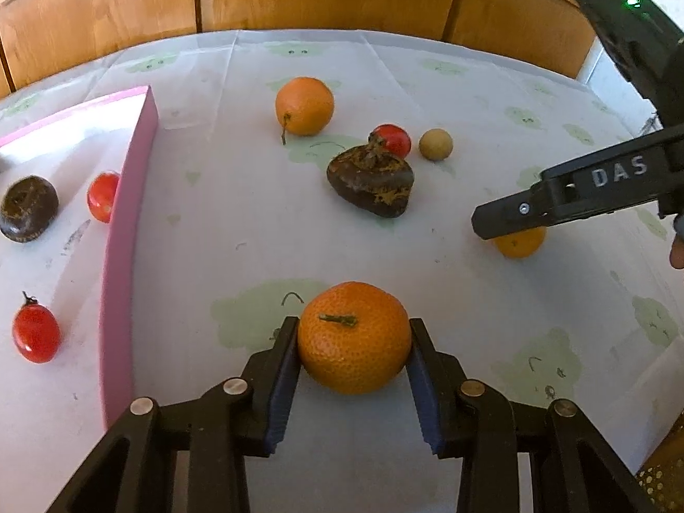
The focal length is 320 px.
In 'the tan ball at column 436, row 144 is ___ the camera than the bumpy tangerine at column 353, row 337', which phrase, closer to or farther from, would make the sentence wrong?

closer to

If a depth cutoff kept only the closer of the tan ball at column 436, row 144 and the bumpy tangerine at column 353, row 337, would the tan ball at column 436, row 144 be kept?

no

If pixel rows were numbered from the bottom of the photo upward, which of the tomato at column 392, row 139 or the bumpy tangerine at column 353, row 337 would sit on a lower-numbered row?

the bumpy tangerine

